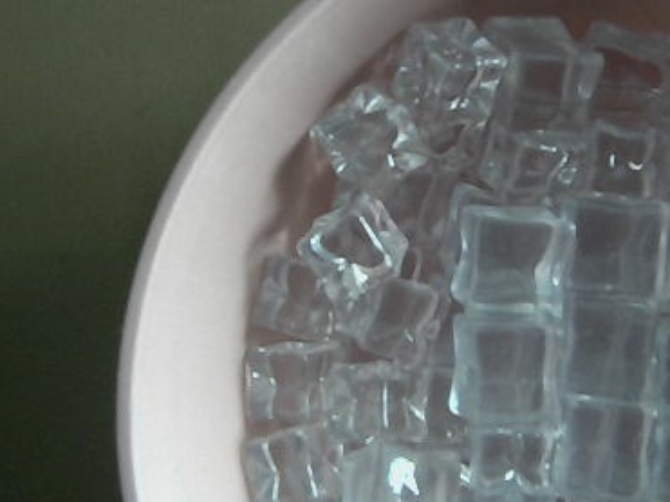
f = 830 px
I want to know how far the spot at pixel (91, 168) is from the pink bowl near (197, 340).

It's about 9.3cm.

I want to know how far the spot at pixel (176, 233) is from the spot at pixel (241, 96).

It's about 2.8cm.

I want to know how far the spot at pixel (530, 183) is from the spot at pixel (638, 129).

It's about 2.9cm.

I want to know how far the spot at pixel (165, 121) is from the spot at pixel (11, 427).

It's about 10.0cm.

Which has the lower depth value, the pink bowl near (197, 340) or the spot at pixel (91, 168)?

The pink bowl near (197, 340) is nearer the lens.

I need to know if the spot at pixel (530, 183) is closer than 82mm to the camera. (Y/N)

N.

